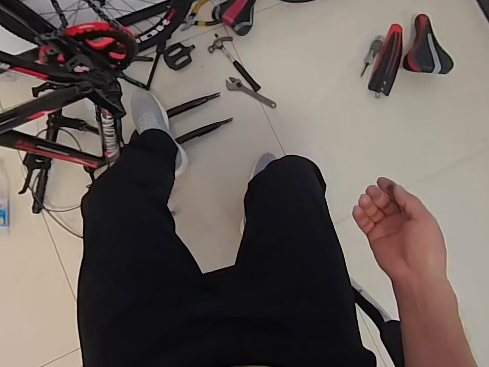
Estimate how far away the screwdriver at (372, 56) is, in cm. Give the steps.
Edges: (378, 35), (362, 77)
True span across the view ≈ 16.4 cm
Span in pixels = √((378 - 362)² + (77 - 35)²) = 45 px
Focal length ≈ 320 px
Depth = focal length × true span / span in pixels = 320 × 16.4 / 45 = 116.6 cm
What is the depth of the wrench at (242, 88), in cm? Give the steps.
Edges: (225, 81), (276, 103)
True span across the view ≈ 19.4 cm
Span in pixels = √((276 - 225)² + (103 - 81)²) = 56 px
Depth = focal length × true span / span in pixels = 320 × 19.4 / 56 = 110.9 cm
